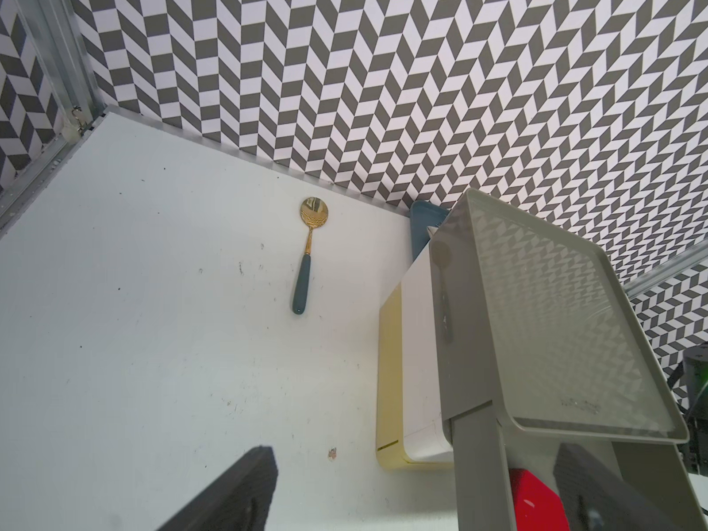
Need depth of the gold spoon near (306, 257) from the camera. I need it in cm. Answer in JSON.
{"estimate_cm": 43.7}
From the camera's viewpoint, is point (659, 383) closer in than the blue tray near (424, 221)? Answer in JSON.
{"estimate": true}
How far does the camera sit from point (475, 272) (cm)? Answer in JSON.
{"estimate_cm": 22.9}
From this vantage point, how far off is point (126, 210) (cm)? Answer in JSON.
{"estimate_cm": 40.9}
